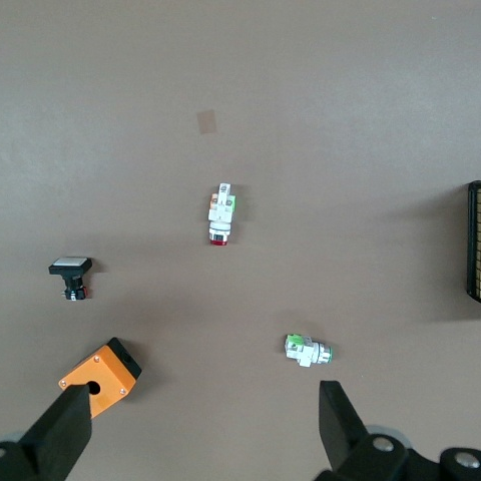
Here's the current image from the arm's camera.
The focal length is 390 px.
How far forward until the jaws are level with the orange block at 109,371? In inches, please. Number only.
14.0
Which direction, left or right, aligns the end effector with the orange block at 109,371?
left
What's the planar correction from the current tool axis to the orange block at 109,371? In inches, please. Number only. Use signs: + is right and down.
-6.2, 5.6
